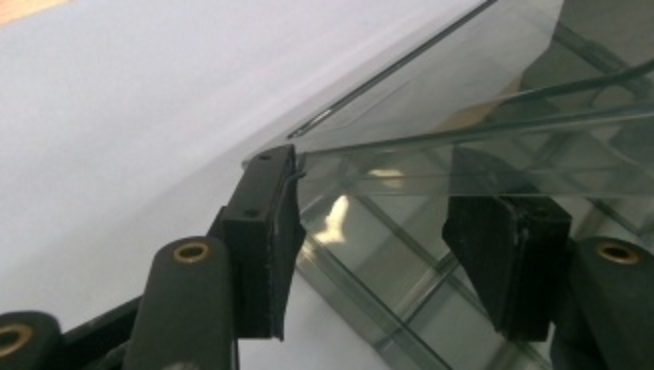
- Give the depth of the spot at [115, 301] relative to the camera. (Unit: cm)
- 16.4 centimeters.
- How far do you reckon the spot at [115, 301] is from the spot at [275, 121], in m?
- 0.109 meters.
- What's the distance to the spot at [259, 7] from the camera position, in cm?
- 26.3 centimeters.
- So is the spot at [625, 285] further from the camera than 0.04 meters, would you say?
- Yes.
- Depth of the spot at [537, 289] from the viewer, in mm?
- 76 millimeters.
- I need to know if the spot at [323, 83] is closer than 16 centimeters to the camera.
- No.
